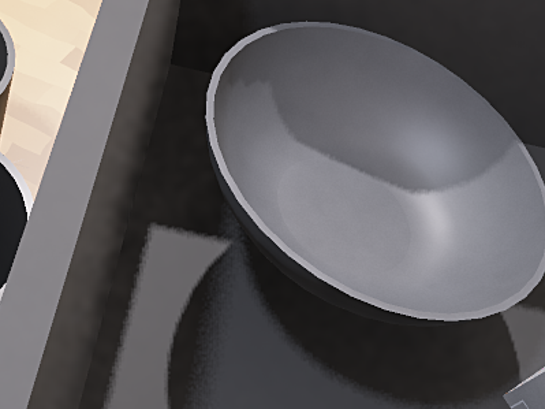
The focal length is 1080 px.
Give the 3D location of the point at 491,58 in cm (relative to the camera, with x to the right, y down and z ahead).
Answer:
(10.4, -6.9, 51.4)

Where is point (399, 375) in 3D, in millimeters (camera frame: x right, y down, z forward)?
(54, 73, 467)

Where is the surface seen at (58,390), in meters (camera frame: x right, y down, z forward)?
(-0.064, 0.055, 0.322)

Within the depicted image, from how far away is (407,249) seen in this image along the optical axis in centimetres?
45.6

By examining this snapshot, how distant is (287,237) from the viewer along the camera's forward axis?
0.433 m

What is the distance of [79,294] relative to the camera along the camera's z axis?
323 mm

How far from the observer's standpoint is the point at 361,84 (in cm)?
48.3

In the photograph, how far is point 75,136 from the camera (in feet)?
0.979

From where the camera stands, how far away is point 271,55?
0.456 metres

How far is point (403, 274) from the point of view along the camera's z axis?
44.6cm

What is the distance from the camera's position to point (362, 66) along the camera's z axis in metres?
0.481

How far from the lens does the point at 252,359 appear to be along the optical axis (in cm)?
45.8
